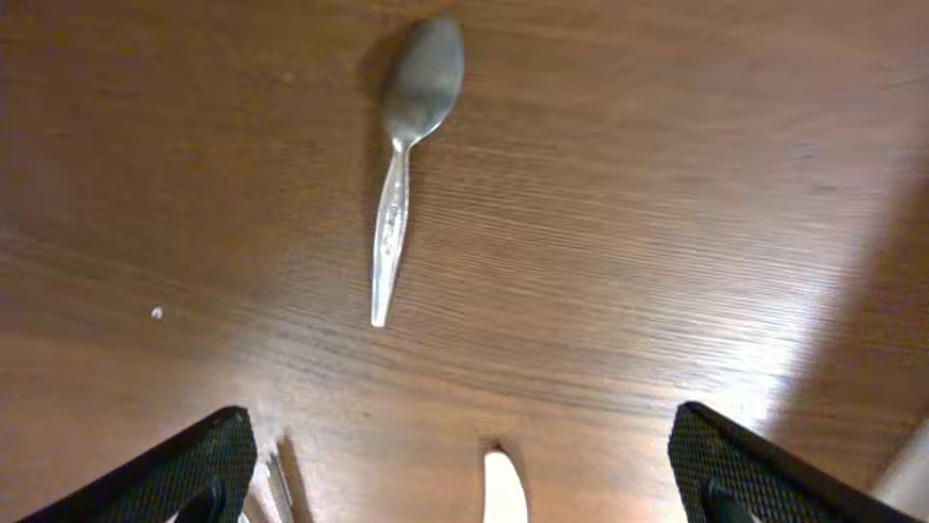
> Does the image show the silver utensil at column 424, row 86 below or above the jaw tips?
above
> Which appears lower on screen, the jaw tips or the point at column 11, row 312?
the jaw tips
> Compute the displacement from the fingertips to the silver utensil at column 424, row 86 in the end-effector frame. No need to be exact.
1 cm left, 5 cm up, 11 cm forward
